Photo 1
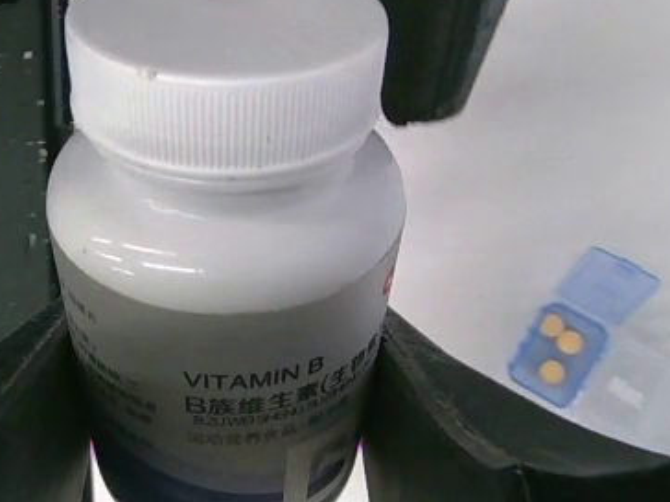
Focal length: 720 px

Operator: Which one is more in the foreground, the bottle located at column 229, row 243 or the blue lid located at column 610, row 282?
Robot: bottle
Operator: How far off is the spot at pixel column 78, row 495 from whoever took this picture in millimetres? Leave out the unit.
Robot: 124
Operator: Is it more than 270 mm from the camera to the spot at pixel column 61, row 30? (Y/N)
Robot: Y.
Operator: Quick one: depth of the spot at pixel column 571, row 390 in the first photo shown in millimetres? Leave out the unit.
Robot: 320
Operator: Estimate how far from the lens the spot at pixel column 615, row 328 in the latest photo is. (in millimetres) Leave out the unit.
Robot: 335
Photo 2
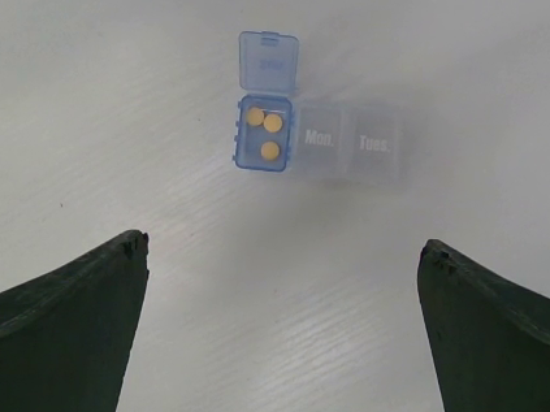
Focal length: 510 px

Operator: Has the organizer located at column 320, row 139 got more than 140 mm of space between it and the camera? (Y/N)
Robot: Y.
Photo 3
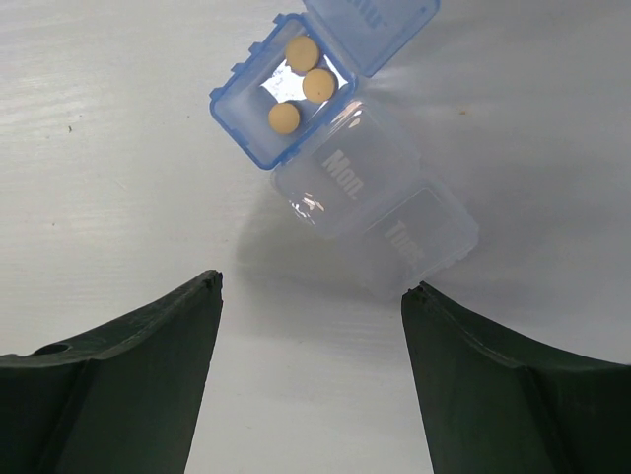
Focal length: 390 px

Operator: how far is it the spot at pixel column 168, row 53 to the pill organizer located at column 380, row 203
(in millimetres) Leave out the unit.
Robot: 90
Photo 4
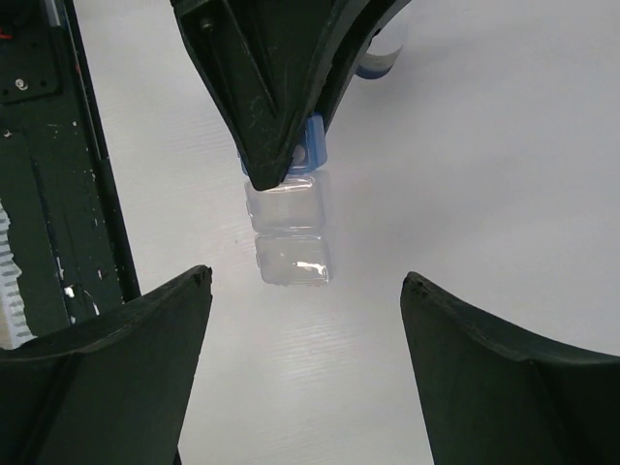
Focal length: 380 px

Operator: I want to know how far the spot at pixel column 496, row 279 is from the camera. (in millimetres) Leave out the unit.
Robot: 393
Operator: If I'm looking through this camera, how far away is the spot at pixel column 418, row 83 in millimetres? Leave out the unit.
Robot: 388
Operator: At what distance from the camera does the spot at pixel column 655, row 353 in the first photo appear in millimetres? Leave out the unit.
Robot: 313
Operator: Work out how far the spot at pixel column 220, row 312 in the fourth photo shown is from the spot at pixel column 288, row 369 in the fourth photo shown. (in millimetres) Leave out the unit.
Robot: 93
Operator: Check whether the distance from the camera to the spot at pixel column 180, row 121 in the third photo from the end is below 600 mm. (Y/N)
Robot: Y.
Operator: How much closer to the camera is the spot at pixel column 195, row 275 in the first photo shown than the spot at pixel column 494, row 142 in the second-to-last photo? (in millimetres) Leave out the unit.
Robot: 40
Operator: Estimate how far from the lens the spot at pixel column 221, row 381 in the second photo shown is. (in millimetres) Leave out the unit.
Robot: 290
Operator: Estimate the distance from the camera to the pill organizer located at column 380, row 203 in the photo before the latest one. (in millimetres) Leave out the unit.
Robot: 137
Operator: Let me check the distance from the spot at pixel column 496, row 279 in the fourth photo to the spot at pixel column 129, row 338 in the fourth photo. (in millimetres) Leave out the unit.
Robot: 386
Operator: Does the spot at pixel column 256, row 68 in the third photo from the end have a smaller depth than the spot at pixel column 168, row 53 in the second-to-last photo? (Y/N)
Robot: N.
